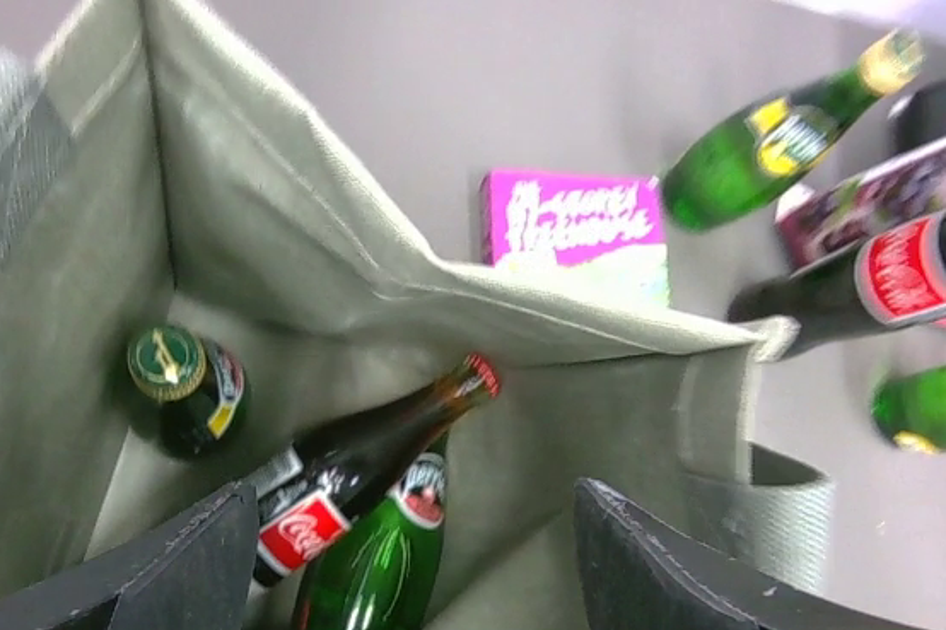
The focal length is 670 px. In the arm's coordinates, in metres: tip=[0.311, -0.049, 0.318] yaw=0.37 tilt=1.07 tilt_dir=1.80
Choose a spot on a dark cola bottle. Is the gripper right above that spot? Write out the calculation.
Dark cola bottle: at (349, 478)
Where the gripper would land: (317, 516)
Offset right in the picture ≈ 0.016 m
Offset up in the picture ≈ 0.020 m
Picture right, in the arm's axes = (cos(yaw), sin(yaw)) = (cos(0.37), sin(0.37)) = (0.932, 0.362)
Picture up, in the arm's axes = (-sin(yaw), cos(yaw)) = (-0.362, 0.932)
Move = offset right × picture right + offset up × picture up = 0.016 × (0.932, 0.362) + 0.020 × (-0.362, 0.932) = (0.008, 0.024) m
Goal = tip + move = (0.311, -0.049) + (0.008, 0.024) = (0.319, -0.025) m
Distance to move = √(0.008² + 0.024²) = 0.025 m
Lined up (within 0.02 m)? 0.025 ≥ 0.02, so no
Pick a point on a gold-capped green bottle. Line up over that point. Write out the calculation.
Gold-capped green bottle: at (183, 386)
Where the gripper would land: (317, 516)
Offset right in the picture ≈ -0.062 m
Offset up in the picture ≈ 0.048 m
Picture right, in the arm's axes = (cos(yaw), sin(yaw)) = (cos(0.37), sin(0.37)) = (0.932, 0.362)
Picture up, in the arm's axes = (-sin(yaw), cos(yaw)) = (-0.362, 0.932)
Move = offset right × picture right + offset up × picture up = -0.062 × (0.932, 0.362) + 0.048 × (-0.362, 0.932) = (-0.075, 0.022) m
Goal = tip + move = (0.311, -0.049) + (-0.075, 0.022) = (0.236, -0.027) m
Distance to move = √((-0.075)² + 0.022²) = 0.078 m
Lined up before the move (within 0.02 m)? 0.078 ≥ 0.02, so no
